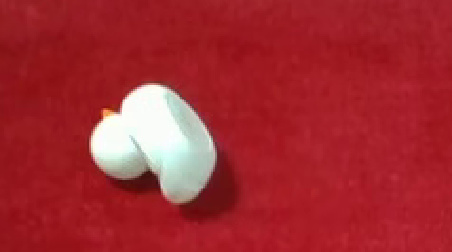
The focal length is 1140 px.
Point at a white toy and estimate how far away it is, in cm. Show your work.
Location: (156, 135)
Edges: (102, 117), (213, 162)
Span in the image = sqrt((213 - 102)^2 + (162 - 117)^2) = 120 px
Physical span ≈ 5.1 cm
Depth = focal length * physical span / span in the image = 1140 * 5.1 / 120 = 48.5 cm
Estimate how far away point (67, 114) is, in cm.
52.0
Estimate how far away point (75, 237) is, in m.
0.47
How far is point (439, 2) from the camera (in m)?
0.59
